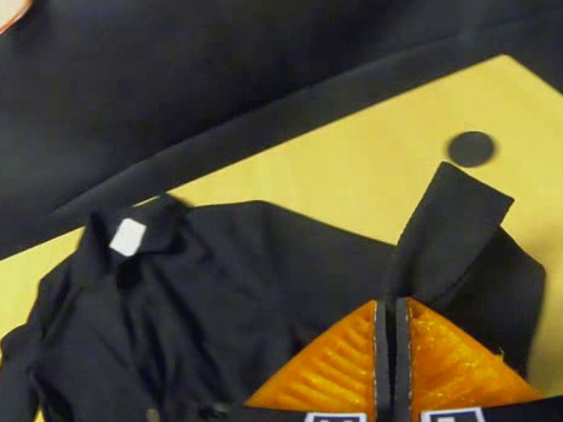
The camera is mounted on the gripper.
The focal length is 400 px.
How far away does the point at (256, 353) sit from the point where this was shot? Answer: 30.8 cm
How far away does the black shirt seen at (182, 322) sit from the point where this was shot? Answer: 35.4 cm
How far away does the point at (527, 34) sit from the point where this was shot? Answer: 57.8 cm
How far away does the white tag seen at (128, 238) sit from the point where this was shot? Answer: 47.7 cm
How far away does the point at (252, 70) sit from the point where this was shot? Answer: 59.3 cm
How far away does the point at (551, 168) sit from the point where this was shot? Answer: 29.4 cm
